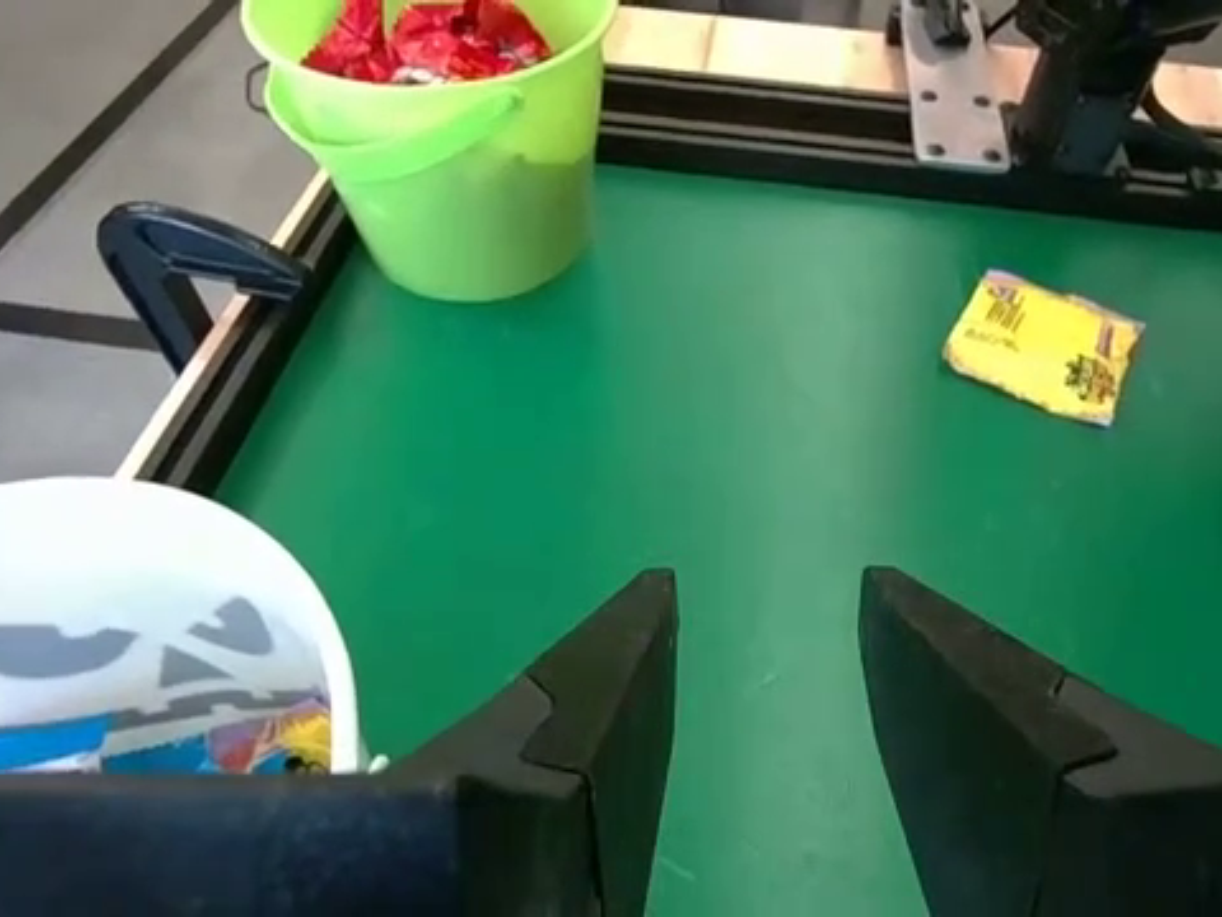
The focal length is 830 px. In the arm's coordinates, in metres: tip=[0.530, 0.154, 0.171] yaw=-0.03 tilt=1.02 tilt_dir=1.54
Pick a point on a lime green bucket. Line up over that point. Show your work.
Lime green bucket: at (431, 138)
Going straight down, the gripper lands at: (736, 891)
Error right in the image ≈ -0.110 m
Error up in the image ≈ 0.228 m
Image right, in the arm's axes = (cos(yaw), sin(yaw)) = (cos(-0.03), sin(-0.03)) = (1.000, -0.030)
Image up, in the arm's axes = (-sin(yaw), cos(yaw)) = (0.030, 1.000)
Move = error right · image right + error up · image up = -0.110 · (1.000, -0.030) + 0.228 · (0.030, 1.000) = (-0.103, 0.231) m
Target = tip + move = (0.530, 0.154) + (-0.103, 0.231) = (0.427, 0.385) m
Length of the move = √((-0.103)² + 0.231²) = 0.253 m
Already lined up (within 0.02 m)? 0.253 ≥ 0.02, so no
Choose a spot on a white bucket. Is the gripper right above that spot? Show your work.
White bucket: at (103, 612)
Going straight down, the gripper lands at: (736, 891)
Error right in the image ≈ -0.168 m
Error up in the image ≈ 0.049 m
Image right, in the arm's axes = (cos(yaw), sin(yaw)) = (cos(-0.03), sin(-0.03)) = (1.000, -0.030)
Image up, in the arm's axes = (-sin(yaw), cos(yaw)) = (0.030, 1.000)
Move = error right · image right + error up · image up = -0.168 · (1.000, -0.030) + 0.049 · (0.030, 1.000) = (-0.167, 0.054) m
Target = tip + move = (0.530, 0.154) + (-0.167, 0.054) = (0.363, 0.208) m
Length of the move = √((-0.167)² + 0.054²) = 0.176 m
Lined up (within 0.02 m)? 0.176 ≥ 0.02, so no
